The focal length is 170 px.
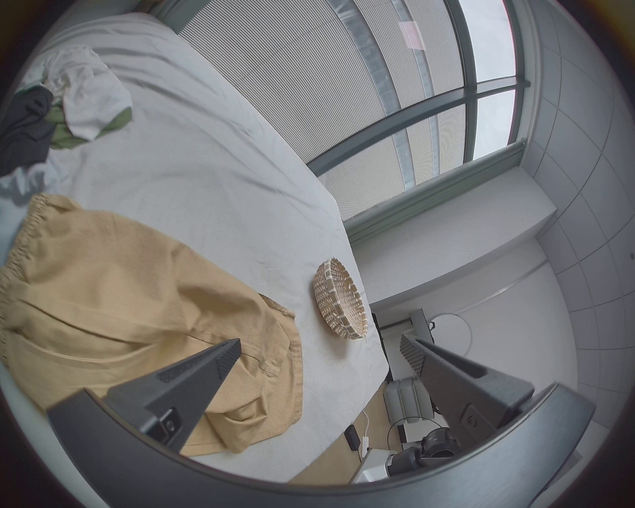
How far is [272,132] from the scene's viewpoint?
0.832 meters

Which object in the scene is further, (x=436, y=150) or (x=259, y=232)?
(x=436, y=150)

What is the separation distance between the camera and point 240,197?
392 millimetres

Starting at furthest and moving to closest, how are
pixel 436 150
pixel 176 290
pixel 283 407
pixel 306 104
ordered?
1. pixel 436 150
2. pixel 306 104
3. pixel 283 407
4. pixel 176 290

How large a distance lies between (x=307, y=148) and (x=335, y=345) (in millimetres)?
1345

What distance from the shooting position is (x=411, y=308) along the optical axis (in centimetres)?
213.9

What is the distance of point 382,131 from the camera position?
1.075 metres

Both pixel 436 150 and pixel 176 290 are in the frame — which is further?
pixel 436 150

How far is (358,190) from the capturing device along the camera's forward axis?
1.562 m

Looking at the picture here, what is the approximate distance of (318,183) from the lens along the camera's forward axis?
1.286 m

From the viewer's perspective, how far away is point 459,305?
184.5cm

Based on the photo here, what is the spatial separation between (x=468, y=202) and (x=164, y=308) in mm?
2482

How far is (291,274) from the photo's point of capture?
1.501 ft

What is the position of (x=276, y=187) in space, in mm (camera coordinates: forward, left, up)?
(585, 146, 239)

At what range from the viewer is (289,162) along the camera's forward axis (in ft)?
2.795

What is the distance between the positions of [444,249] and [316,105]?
1806 millimetres

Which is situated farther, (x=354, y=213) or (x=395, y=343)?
(x=395, y=343)

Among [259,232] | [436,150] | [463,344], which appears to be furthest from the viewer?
[463,344]

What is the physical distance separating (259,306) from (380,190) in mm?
1695

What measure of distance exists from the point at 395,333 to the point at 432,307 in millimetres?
622

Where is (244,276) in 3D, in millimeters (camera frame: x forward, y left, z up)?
(316, 141, -44)

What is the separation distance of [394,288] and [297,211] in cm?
153.6

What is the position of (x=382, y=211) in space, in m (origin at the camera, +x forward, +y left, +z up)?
(1.692, -0.680, 0.448)
